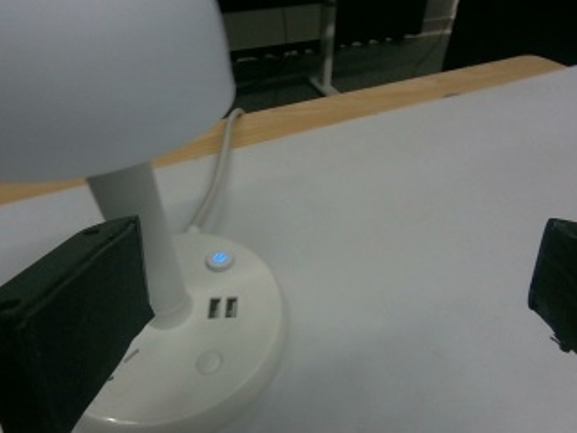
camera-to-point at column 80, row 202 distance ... 31 centimetres
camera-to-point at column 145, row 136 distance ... 10 centimetres
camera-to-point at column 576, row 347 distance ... 7 centimetres
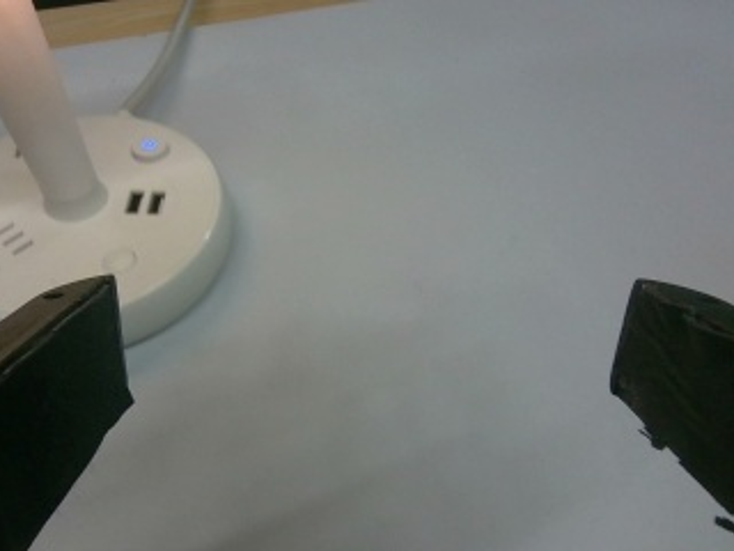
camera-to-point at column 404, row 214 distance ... 25 centimetres
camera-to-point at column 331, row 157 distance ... 27 centimetres
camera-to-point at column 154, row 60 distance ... 30 centimetres
